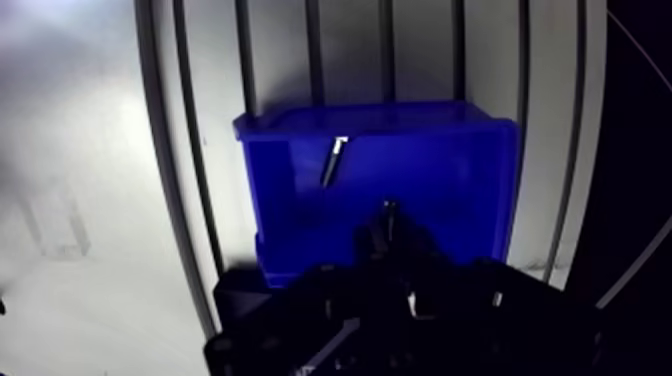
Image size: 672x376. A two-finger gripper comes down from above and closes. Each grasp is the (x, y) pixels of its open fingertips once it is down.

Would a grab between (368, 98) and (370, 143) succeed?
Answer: Yes

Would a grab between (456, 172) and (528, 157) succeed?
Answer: Yes

